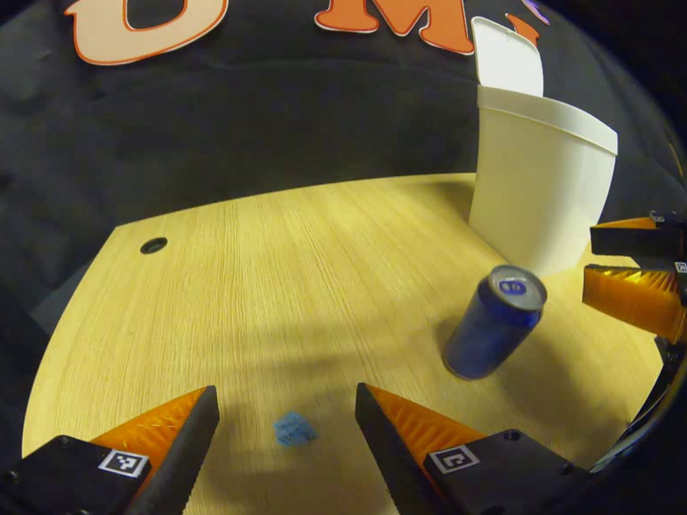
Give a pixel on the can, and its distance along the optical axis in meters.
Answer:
[495,323], 0.177 meters

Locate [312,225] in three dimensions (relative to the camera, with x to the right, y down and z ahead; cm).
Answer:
(-5.0, -6.0, 45.4)

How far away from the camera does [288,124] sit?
46.4cm

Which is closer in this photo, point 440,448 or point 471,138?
point 440,448

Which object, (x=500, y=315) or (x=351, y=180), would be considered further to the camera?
(x=351, y=180)

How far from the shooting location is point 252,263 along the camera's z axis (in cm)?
36.9

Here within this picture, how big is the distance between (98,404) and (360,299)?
1.051 ft

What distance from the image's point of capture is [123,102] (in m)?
0.298

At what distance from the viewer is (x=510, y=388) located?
0.725ft

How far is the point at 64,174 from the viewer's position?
30.6 cm

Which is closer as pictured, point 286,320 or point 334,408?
point 334,408

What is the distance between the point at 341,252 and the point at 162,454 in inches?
13.75

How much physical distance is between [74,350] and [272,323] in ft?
0.863

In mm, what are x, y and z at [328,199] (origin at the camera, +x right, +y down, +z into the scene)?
(-27, -128, 535)

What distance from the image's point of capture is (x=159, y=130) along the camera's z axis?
37.1 centimetres

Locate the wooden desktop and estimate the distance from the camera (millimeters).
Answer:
(285,284), 336 millimeters

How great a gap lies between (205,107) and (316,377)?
49.3 cm

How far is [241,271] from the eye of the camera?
353 millimetres

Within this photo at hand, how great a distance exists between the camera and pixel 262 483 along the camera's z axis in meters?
0.140

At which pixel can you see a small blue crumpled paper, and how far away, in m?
(294, 429), 0.186 m
